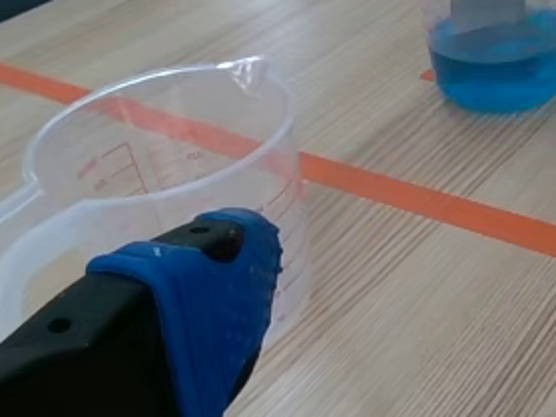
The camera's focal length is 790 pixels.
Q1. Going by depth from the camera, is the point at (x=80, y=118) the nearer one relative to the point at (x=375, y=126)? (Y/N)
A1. Y

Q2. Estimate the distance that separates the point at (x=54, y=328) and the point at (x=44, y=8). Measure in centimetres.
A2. 65.6

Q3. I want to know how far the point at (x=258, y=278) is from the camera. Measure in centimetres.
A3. 12.1

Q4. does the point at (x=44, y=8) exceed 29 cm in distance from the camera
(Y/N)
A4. Y

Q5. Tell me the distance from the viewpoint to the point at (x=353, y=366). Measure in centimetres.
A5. 28.5

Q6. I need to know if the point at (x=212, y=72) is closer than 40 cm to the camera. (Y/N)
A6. Y

